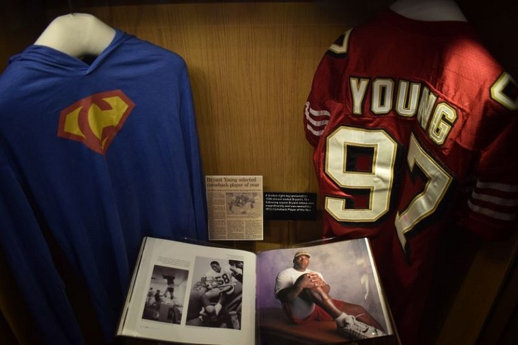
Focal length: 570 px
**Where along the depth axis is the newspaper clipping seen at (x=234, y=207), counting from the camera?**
Roughly 134 cm.

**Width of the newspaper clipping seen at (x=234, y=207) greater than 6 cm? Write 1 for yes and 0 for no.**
1

